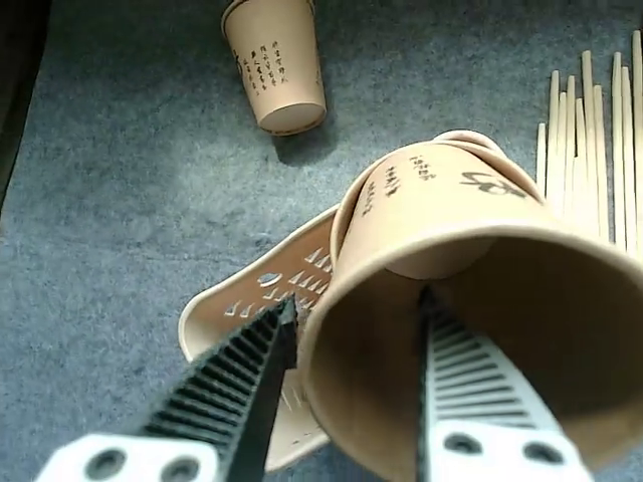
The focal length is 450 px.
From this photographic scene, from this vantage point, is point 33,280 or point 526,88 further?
point 33,280

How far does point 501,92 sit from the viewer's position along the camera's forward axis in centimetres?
33.6

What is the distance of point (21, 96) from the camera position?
1.539ft

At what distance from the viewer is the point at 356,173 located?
35.3 centimetres

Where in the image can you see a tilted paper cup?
(472, 302)

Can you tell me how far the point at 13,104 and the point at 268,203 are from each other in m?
0.313

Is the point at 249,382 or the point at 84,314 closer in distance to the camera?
the point at 249,382

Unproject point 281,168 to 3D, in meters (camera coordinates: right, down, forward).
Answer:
(-0.032, -0.059, 0.372)

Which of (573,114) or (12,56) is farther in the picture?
(12,56)

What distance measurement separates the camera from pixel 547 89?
32.8cm

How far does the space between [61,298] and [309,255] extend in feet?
0.990

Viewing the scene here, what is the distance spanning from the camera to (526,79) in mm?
333

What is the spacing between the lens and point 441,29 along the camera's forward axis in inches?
14.10

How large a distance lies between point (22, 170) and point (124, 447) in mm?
468

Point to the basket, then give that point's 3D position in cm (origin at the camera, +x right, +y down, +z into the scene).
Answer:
(246, 302), at (-3.6, 3.0, 21.7)

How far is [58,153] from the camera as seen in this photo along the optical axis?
44.1 cm

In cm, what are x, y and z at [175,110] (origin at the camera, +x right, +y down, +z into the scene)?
(-13.2, -11.7, 41.3)

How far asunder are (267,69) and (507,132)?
0.585ft

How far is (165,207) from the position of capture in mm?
395
